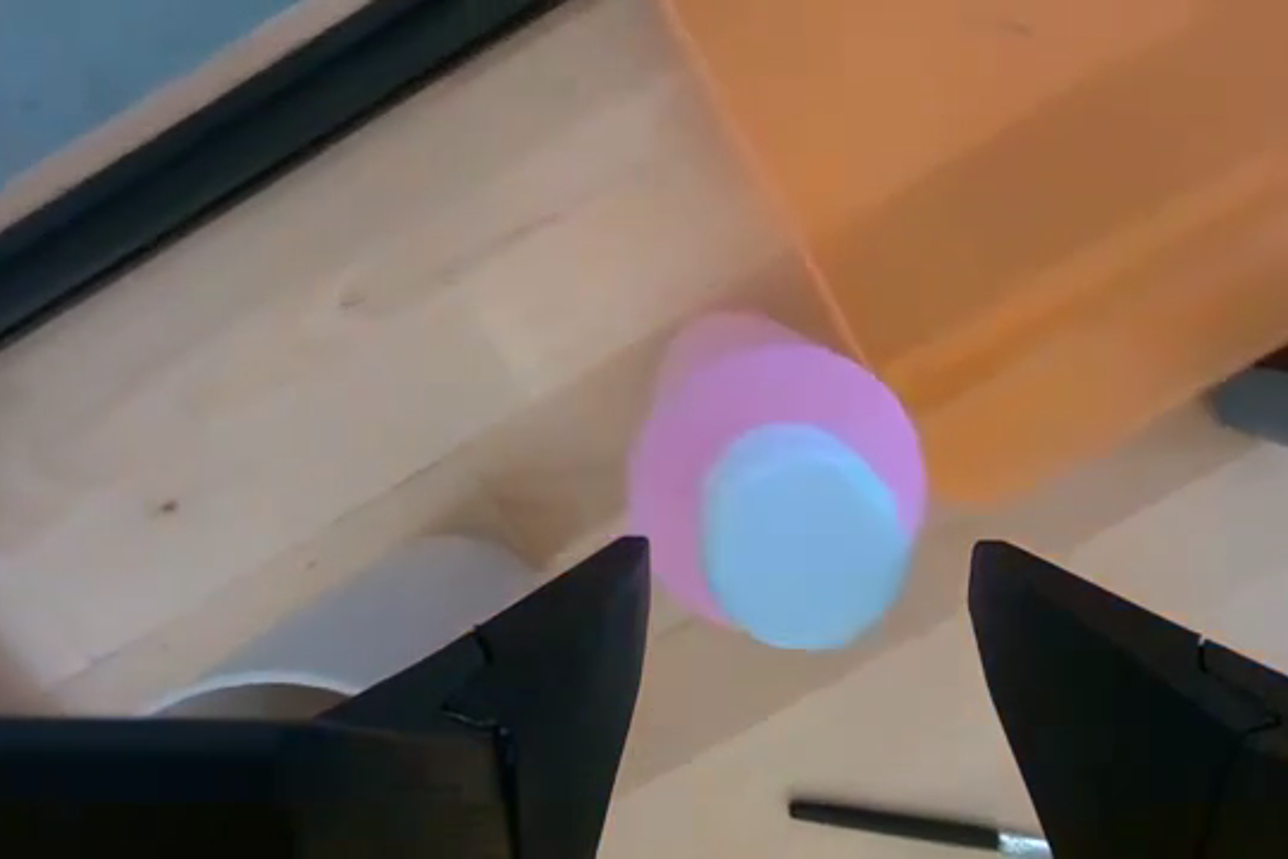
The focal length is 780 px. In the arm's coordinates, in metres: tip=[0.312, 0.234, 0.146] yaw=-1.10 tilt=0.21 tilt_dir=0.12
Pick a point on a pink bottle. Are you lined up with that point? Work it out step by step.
Pink bottle: at (778, 487)
Where the gripper would land: (808, 572)
Offset right in the image ~ -0.006 m
Offset up in the image ~ 0.015 m
Image right, in the arm's axes = (cos(yaw), sin(yaw)) = (cos(-1.10), sin(-1.10)) = (0.454, -0.891)
Image up, in the arm's axes = (-sin(yaw), cos(yaw)) = (0.891, 0.454)
Move = offset right * image right + offset up * image up = -0.006 * (0.454, -0.891) + 0.015 * (0.891, 0.454) = (0.011, 0.012) m
New position = tip + move = (0.312, 0.234) + (0.011, 0.012) = (0.323, 0.246) m
Distance to move = sqrt(0.011**2 + 0.012**2) = 0.016 m
Lined up (within 0.02 m)? 0.016 < 0.02, so yes
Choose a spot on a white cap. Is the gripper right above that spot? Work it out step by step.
White cap: at (797, 535)
Where the gripper would land: (808, 572)
Offset right in the image ~ -0.004 m
Offset up in the image ~ 0.009 m
Image right, in the arm's axes = (cos(yaw), sin(yaw)) = (cos(-1.10), sin(-1.10)) = (0.454, -0.891)
Image up, in the arm's axes = (-sin(yaw), cos(yaw)) = (0.891, 0.454)
Move = offset right * image right + offset up * image up = -0.004 * (0.454, -0.891) + 0.009 * (0.891, 0.454) = (0.006, 0.008) m
New position = tip + move = (0.312, 0.234) + (0.006, 0.008) = (0.318, 0.242) m
Distance to move = sqrt(0.006**2 + 0.008**2) = 0.010 m
Lined up (within 0.02 m)? 0.010 < 0.02, so yes
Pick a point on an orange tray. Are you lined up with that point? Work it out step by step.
Orange tray: at (1088, 215)
Where the gripper would land: (808, 572)
Offset right in the image ~ 0.117 m
Offset up in the image ~ 0.069 m
Image right, in the arm's axes = (cos(yaw), sin(yaw)) = (cos(-1.10), sin(-1.10)) = (0.454, -0.891)
Image up, in the arm's axes = (-sin(yaw), cos(yaw)) = (0.891, 0.454)
Move = offset right * image right + offset up * image up = 0.117 * (0.454, -0.891) + 0.069 * (0.891, 0.454) = (0.115, -0.073) m
New position = tip + move = (0.312, 0.234) + (0.115, -0.073) = (0.427, 0.161) m
Distance to move = sqrt(0.115**2 + (-0.073)**2) = 0.136 m
Lined up (within 0.02 m)? 0.136 >= 0.02, so no
